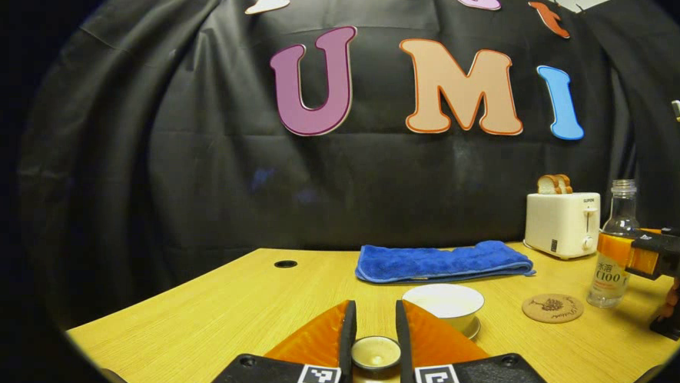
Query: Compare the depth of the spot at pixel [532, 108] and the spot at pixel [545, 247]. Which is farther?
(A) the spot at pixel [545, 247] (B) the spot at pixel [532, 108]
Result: (B) the spot at pixel [532, 108]
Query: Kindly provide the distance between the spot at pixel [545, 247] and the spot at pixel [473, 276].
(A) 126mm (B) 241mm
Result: (B) 241mm
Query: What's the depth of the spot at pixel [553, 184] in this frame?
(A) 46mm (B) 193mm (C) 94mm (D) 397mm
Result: (D) 397mm
